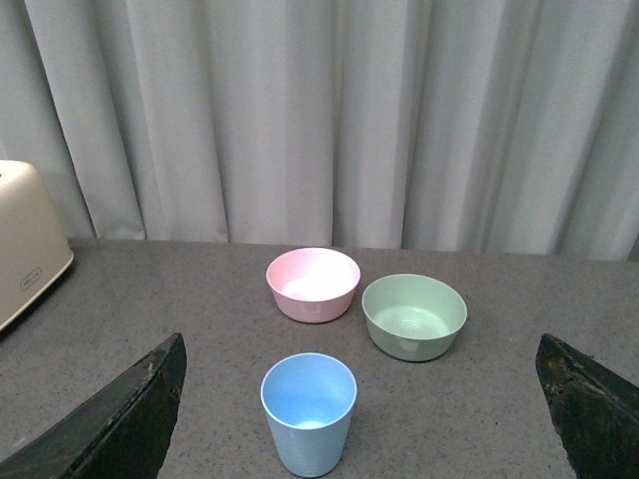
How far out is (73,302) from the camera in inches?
22.43

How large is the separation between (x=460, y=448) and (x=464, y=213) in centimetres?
38.1

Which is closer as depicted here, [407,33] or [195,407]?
[195,407]

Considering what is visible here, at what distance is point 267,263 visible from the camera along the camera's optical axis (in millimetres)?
653

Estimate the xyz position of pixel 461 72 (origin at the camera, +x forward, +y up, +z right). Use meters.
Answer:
(0.584, 0.227, 0.192)

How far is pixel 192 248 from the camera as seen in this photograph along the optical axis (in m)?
0.691

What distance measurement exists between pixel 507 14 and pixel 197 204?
50.2cm

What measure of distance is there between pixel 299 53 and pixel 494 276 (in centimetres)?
41.4

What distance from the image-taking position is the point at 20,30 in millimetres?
560

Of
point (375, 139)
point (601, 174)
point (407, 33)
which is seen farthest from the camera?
point (601, 174)

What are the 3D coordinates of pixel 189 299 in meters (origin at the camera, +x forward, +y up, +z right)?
(0.575, -0.081, -0.176)

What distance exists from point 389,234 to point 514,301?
21.0cm

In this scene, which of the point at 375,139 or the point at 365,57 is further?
the point at 375,139

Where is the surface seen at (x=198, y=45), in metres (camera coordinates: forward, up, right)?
(0.565, 0.255, -0.160)

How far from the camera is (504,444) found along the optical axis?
38.7cm

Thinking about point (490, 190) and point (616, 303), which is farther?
point (490, 190)

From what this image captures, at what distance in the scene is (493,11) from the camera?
0.528 m

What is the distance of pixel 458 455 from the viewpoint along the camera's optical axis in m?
0.376

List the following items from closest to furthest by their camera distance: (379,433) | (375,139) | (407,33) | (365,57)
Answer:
(379,433) → (407,33) → (365,57) → (375,139)

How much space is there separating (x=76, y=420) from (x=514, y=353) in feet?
1.652

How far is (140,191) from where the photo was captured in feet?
2.255

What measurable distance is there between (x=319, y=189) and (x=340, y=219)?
78 millimetres

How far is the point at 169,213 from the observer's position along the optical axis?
0.684 meters
